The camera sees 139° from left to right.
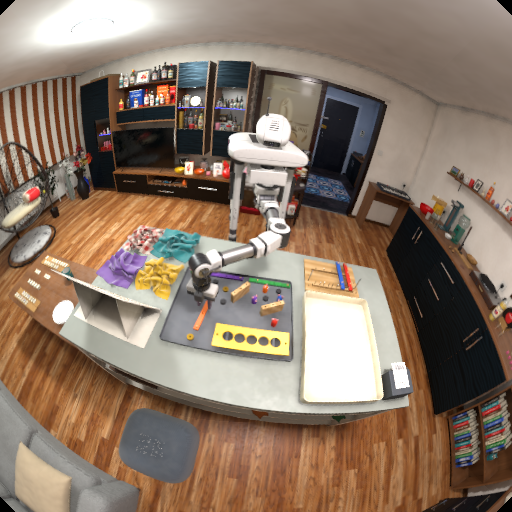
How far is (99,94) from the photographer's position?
2.025 m

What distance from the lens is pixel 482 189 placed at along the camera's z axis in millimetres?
1285

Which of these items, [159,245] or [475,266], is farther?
[475,266]

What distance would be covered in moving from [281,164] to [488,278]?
7.098ft

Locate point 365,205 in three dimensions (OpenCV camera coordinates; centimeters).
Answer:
(176.2, -81.3, 303.0)

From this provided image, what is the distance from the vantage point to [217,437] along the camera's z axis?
100.2 cm

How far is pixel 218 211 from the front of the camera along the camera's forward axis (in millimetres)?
2994

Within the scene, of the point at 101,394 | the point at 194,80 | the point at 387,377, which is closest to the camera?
the point at 387,377

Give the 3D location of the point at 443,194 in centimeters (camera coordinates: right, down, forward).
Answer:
(255.2, -83.7, 199.5)

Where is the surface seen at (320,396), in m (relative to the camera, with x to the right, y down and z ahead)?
(0.233, 0.508, 0.624)

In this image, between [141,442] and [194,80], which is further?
[194,80]

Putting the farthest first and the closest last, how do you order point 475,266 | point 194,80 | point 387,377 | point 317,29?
point 194,80
point 475,266
point 317,29
point 387,377

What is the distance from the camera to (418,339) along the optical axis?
66.15 inches

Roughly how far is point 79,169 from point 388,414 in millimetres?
5409

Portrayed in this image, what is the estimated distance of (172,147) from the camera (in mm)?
2646

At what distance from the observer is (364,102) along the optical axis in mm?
4001

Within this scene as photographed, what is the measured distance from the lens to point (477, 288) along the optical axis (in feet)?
3.576

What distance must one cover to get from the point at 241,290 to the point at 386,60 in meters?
2.819

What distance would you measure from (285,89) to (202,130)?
1.293 m

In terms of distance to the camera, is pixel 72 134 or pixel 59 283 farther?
pixel 72 134

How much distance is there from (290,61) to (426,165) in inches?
100.10

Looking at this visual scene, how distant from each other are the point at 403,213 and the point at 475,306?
7.697ft

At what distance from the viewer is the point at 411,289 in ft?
6.449
